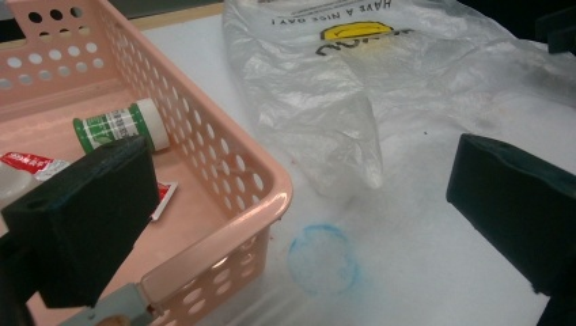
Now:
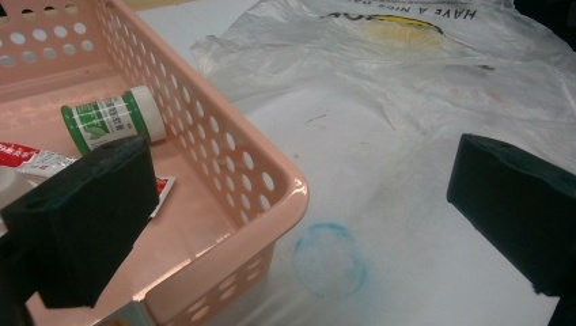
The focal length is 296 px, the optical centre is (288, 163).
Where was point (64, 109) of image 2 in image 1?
[76, 121]
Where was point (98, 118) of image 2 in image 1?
[106, 129]
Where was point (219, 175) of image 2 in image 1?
[217, 180]
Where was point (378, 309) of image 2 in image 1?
[369, 305]
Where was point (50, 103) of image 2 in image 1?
[64, 117]
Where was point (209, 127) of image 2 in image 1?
[207, 134]
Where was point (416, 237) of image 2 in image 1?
[408, 237]
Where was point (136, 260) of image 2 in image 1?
[140, 260]
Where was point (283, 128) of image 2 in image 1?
[280, 136]
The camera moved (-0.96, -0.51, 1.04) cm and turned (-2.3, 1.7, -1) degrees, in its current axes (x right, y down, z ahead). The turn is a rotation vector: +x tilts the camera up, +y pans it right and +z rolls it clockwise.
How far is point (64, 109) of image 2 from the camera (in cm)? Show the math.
Match in image 1: (76, 121)
Lens distortion: small
With the camera's turn undone = (76, 121) rotated by (2.3, -1.7, 1) degrees = (62, 104)
Shift in y = 104 - 109 = -5 px, too small to triangulate
Estimated depth: about 18.6 cm
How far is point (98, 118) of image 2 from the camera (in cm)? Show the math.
Match in image 1: (106, 129)
Lens distortion: small
With the camera's turn undone = (106, 129) rotated by (2.3, -1.7, 1) degrees = (93, 113)
Shift in x = 93 - 98 = -5 px, too small to triangulate
Estimated depth: about 18.9 cm
